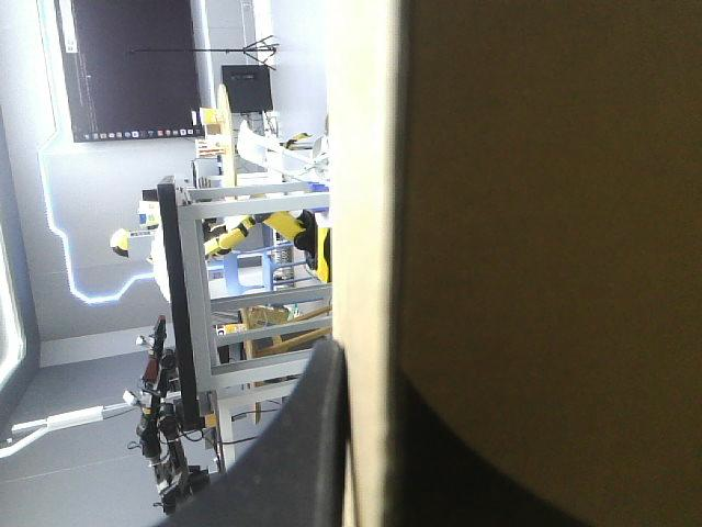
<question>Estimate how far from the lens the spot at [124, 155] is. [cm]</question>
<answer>around 586.4 cm</answer>
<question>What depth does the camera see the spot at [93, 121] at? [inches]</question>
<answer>around 226.3 in</answer>
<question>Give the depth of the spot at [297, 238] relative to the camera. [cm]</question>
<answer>around 541.5 cm</answer>
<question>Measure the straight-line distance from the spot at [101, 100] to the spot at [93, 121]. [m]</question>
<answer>around 0.233 m</answer>
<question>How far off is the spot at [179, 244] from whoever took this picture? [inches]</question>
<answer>around 78.6 in</answer>
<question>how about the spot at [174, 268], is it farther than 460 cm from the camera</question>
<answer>no</answer>
